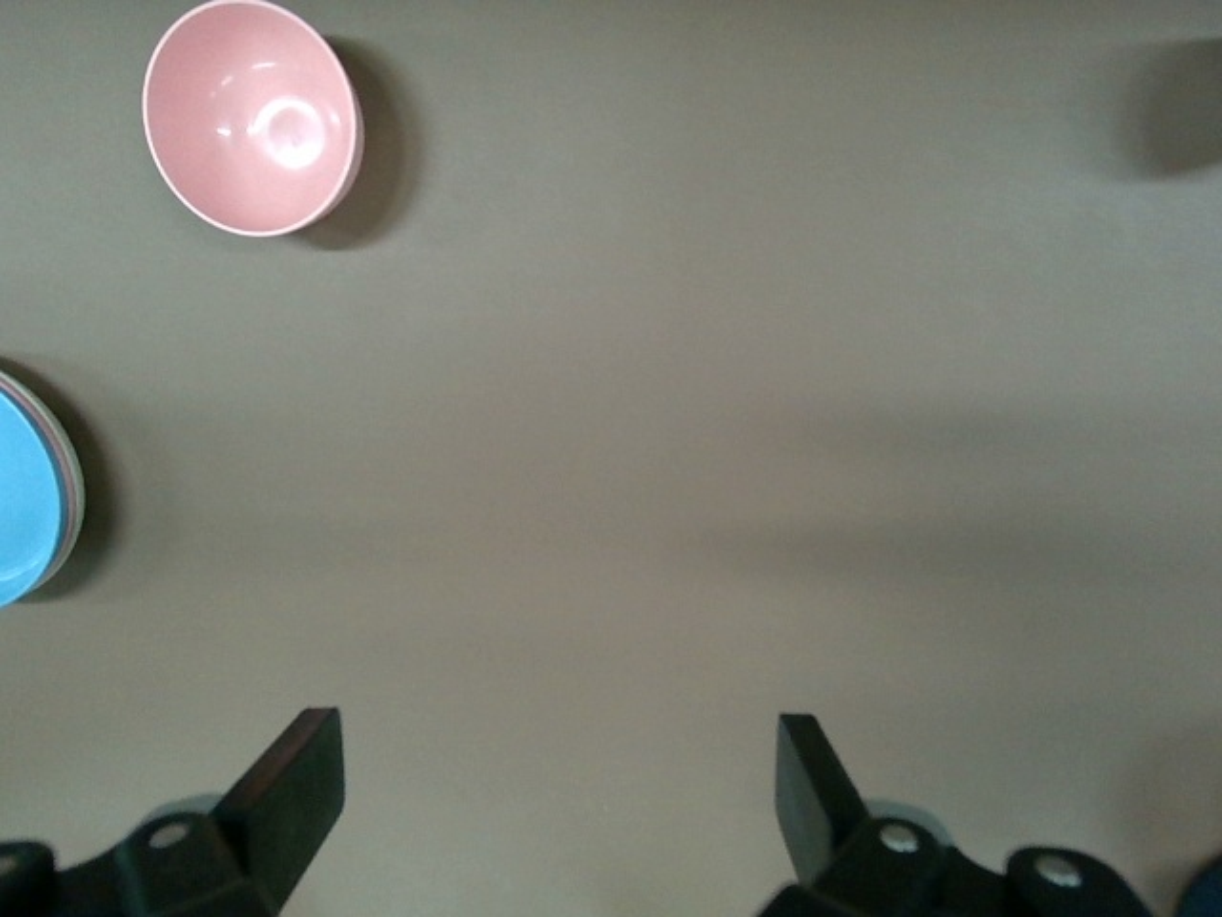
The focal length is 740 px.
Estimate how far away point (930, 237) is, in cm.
48.5
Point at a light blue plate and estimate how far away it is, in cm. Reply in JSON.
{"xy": [31, 486], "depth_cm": 56.3}
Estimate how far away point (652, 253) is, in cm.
49.8
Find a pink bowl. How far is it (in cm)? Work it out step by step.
Position in the image: (252, 113)
Endpoints: (156, 164), (343, 70)
Size in pixels = sqrt((343 - 156)^2 + (164 - 70)^2) = 209 px
Real size ≈ 13.1 cm
Distance = focal length * real size / size in pixels = 740 * 13.1 / 209 = 46.4 cm
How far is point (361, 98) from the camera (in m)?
0.492
